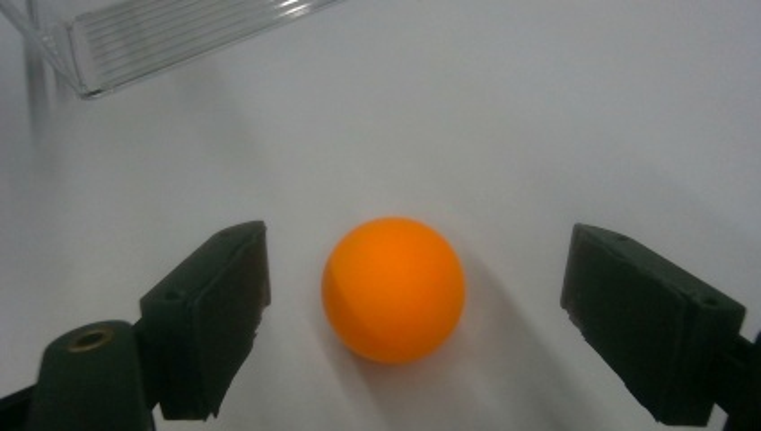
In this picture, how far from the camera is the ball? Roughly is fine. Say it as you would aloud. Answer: Four inches.
